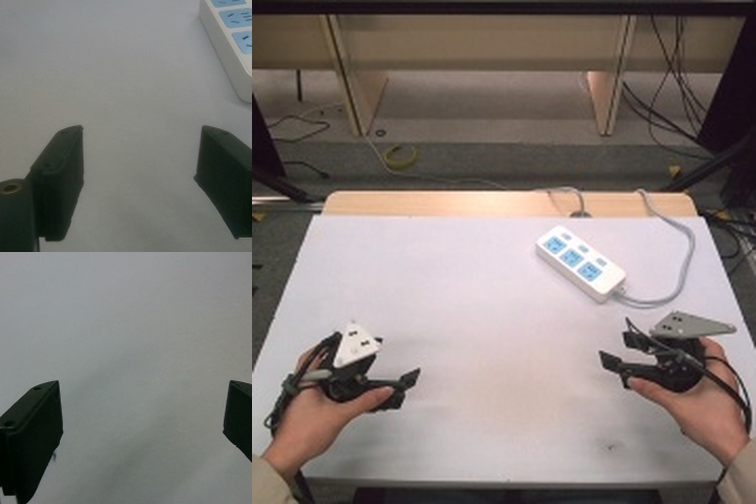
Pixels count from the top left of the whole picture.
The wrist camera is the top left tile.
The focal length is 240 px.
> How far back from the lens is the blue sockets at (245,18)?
0.245 m
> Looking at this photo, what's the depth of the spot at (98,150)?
0.199 m
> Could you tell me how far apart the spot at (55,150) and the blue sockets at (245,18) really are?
0.248 m
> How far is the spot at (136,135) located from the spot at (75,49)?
0.149 m
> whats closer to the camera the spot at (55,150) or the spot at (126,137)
the spot at (55,150)
